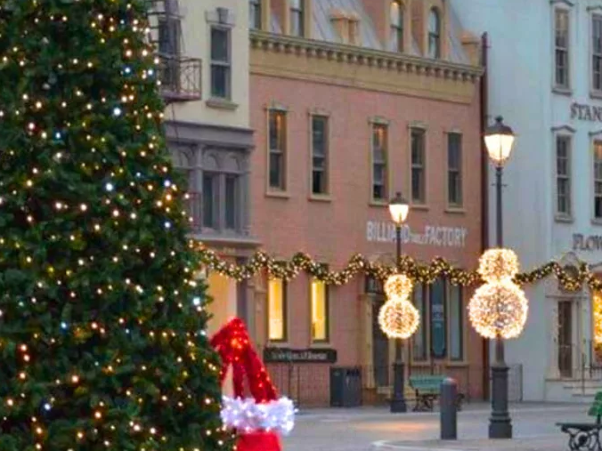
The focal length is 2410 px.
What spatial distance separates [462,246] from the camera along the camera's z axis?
6077 centimetres

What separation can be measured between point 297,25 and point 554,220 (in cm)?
998

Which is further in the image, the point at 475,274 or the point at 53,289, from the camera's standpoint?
the point at 475,274

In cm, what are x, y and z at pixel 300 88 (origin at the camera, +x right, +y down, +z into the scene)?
(-1, -314, 5518)

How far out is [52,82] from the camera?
43.0ft

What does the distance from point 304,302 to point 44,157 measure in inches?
1652

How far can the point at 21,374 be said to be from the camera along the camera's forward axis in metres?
12.8

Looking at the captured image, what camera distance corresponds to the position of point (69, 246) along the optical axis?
42.4 ft

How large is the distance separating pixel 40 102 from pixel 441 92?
155 feet

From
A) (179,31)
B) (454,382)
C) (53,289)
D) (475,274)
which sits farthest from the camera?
(475,274)

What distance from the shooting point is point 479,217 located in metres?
61.4

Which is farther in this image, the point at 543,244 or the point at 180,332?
the point at 543,244

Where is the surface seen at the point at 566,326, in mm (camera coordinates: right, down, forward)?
(6850, 2593, 62386)

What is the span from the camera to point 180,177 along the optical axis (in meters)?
13.5

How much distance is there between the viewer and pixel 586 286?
62.7 metres

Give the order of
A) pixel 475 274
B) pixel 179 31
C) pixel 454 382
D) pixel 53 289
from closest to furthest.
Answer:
pixel 53 289
pixel 454 382
pixel 179 31
pixel 475 274

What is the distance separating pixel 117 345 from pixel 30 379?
1.72 ft

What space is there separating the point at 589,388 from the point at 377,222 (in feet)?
26.6

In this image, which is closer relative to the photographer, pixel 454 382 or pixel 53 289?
pixel 53 289

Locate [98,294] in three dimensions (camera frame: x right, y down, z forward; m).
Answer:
(-1.10, 0.38, 13.01)

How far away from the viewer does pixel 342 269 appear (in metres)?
56.1

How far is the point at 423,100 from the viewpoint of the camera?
5938cm

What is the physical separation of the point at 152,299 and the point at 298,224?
4182cm
